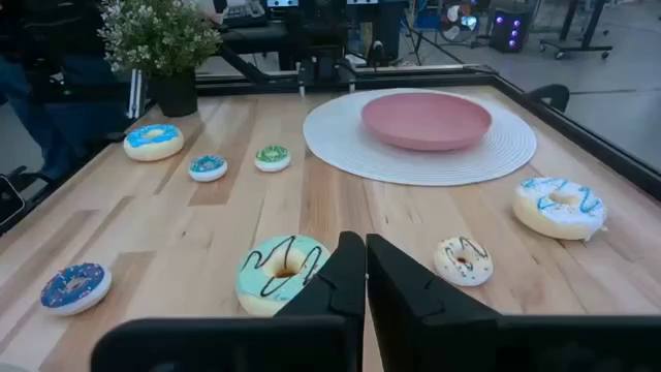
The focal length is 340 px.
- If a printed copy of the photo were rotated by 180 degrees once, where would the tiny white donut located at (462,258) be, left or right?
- left
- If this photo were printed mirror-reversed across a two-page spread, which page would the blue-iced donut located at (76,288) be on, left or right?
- right
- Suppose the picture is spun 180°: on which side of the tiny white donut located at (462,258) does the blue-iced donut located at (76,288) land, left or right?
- right
